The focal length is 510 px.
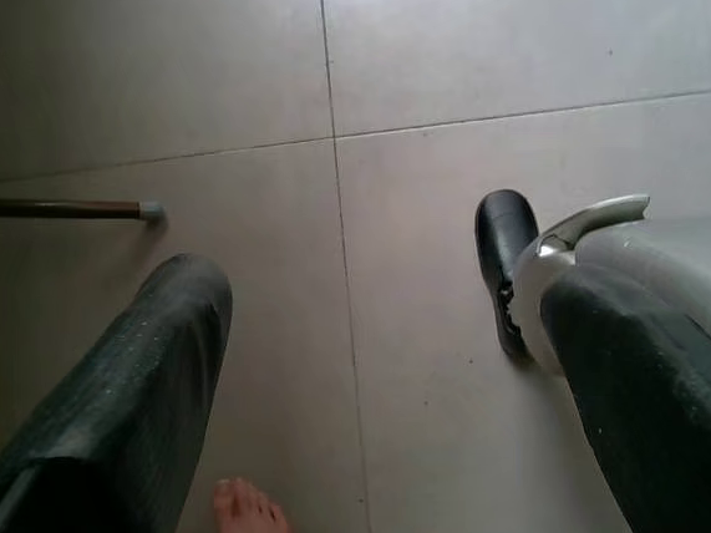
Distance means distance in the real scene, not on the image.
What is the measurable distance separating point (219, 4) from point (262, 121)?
0.548 feet

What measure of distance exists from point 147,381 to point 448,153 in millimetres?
625

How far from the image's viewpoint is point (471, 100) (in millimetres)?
639

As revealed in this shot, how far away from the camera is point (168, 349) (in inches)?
2.71

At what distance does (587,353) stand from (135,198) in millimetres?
731

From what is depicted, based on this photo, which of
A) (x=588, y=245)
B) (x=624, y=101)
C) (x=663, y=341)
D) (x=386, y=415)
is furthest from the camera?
(x=386, y=415)

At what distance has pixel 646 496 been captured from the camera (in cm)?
7.6

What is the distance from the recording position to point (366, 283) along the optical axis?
0.680 m

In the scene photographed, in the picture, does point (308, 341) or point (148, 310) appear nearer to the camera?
point (148, 310)

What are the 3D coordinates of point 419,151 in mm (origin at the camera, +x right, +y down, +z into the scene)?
(82, -149, 655)

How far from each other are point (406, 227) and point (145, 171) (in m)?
0.374

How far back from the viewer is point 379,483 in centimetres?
70.9

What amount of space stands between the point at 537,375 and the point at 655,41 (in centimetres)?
43.1

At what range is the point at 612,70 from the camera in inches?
24.07

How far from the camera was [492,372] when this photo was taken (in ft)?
2.174

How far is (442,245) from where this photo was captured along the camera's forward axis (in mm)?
661

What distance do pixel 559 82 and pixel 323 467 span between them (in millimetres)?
599

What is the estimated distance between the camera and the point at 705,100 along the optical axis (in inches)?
23.63

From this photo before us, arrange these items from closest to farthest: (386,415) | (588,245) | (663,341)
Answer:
(663,341) < (588,245) < (386,415)

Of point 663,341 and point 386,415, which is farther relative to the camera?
point 386,415

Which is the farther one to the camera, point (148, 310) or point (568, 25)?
point (568, 25)

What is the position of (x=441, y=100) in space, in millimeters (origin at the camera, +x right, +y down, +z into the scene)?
(109, -211, 644)

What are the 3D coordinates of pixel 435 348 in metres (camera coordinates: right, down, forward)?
(0.105, 0.108, 0.674)
